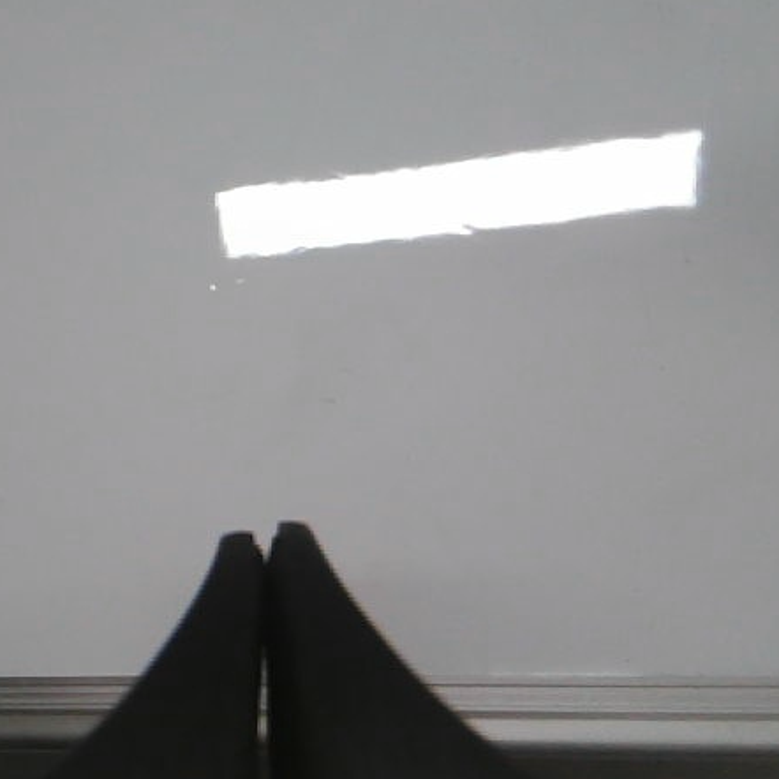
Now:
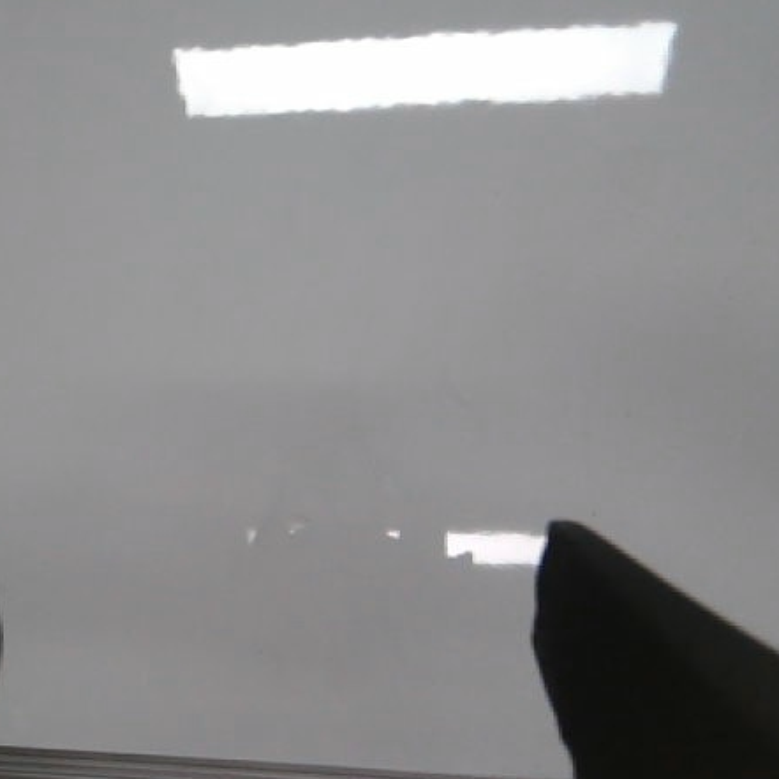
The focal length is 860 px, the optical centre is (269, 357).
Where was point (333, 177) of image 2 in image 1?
[341, 56]
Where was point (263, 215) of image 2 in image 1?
[270, 99]
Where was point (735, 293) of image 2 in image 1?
out of view
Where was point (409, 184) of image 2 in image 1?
[419, 54]
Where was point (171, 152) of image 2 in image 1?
[175, 50]
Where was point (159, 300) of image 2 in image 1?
[165, 190]
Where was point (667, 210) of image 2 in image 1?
[695, 53]
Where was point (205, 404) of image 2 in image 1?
[216, 289]
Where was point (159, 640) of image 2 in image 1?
[171, 545]
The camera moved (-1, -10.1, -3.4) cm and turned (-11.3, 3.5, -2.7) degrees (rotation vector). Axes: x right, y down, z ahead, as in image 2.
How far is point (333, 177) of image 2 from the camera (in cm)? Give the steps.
Same point in image 1: (341, 56)
Lens distortion: small
With the camera's turn undone = (341, 56) rotated by (11.3, -3.5, 2.7) degrees = (312, -147)
Shift in y = -147 - 177 = -324 px
Pixels from centre = -147 - 357 = -504 px
Depth = (focal length * move down - pixels from centre * move ahead) / shift = (860 * (-10.1) - (-504) * (-3.4)) / (-324) = (-8686 - 1713.6) / (-324) = -10399.6 / (-324) = 32.1 cm
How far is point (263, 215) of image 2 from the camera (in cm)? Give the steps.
Same point in image 1: (270, 99)
Lens distortion: small
With the camera's turn undone = (270, 99) rotated by (11.3, -3.5, 2.7) degrees = (233, -102)
Shift in y = -102 - 215 = -317 px
Pixels from centre = -102 - 357 = -459 px
Depth = (focal length * move down - pixels from centre * move ahead) / shift = (860 * (-10.1) - (-459) * (-3.4)) / (-317) = (-8686 - 1560.6) / (-317) = -10246.6 / (-317) = 32.3 cm
